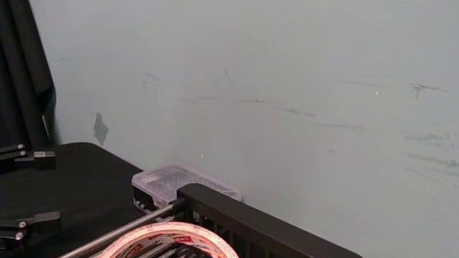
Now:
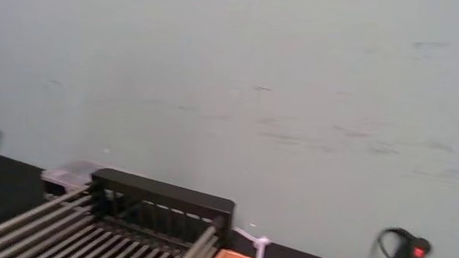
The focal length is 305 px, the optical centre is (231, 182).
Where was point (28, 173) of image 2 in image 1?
[123, 172]
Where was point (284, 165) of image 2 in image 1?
[450, 209]
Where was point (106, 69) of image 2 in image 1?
[206, 61]
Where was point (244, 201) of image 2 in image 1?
[371, 246]
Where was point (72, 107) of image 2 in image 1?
[168, 105]
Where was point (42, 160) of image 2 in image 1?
[138, 159]
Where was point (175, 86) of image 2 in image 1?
[290, 84]
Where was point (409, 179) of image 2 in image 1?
out of view
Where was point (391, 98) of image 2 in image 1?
out of view
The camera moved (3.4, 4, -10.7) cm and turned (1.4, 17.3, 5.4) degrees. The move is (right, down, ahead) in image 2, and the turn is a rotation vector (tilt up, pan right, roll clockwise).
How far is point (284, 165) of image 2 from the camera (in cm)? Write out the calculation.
In image 1: (450, 209)
Lens distortion: small
Without the rotation = (450, 209) rotated by (-1.4, -17.3, -5.4) degrees = (334, 198)
Shift in x = 334 - 284 = 50 px
Pixels from centre = 334 - 231 = 103 px
Depth = (focal length · move right - pixels from centre · move ahead) / shift = (305 · 3.4 - 103 · (-10.7)) / 50 = (1037 - (-1102.1)) / 50 = 2139.1 / 50 = 42.8 cm
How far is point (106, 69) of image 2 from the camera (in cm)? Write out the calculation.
In image 1: (206, 61)
Lens distortion: small
Without the rotation = (206, 61) rotated by (-1.4, -17.3, -5.4) degrees = (97, 68)
Shift in x = 97 - 106 = -9 px, too small to triangulate
Depth ≈ 49.5 cm
